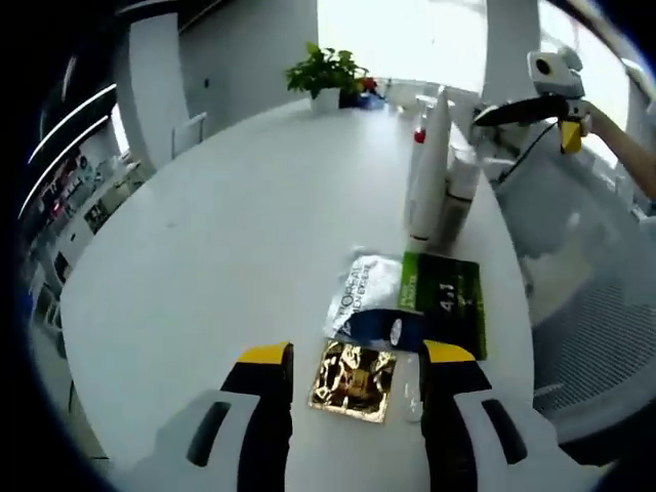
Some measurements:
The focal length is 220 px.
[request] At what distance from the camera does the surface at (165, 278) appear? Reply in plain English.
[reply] It's roughly 23.7 centimeters from the lens.
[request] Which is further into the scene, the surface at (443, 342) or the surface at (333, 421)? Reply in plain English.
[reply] That's the surface at (443, 342).
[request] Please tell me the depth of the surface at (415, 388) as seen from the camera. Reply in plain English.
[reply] It's about 15.1 centimeters away.
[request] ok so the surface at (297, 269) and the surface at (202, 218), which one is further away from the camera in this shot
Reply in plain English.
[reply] My answer is the surface at (202, 218).
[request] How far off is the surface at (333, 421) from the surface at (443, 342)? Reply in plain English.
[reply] roughly 11.9 centimeters
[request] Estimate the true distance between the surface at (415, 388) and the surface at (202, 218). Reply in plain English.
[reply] It's about 40.9 centimeters.
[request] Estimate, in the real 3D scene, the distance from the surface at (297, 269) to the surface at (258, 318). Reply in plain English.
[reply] 7.3 centimeters
